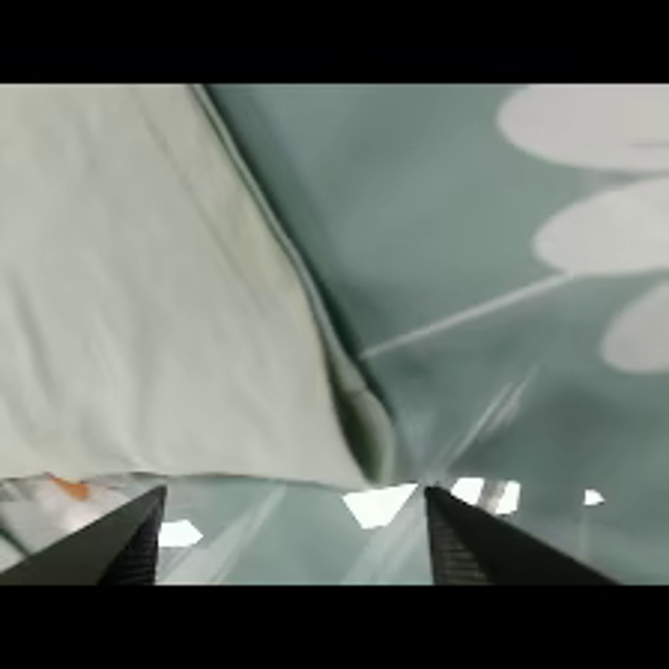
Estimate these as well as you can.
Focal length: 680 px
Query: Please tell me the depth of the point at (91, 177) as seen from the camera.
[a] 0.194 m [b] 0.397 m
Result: a
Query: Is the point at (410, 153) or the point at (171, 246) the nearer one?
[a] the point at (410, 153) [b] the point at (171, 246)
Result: a
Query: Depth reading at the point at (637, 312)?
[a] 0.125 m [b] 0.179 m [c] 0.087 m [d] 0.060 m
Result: a
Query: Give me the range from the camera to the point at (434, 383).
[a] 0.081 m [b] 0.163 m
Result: b
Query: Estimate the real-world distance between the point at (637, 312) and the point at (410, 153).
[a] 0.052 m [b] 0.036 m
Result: a
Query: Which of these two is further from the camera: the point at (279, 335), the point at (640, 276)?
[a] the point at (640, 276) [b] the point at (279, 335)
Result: b
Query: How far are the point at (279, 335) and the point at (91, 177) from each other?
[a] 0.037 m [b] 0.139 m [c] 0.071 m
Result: c
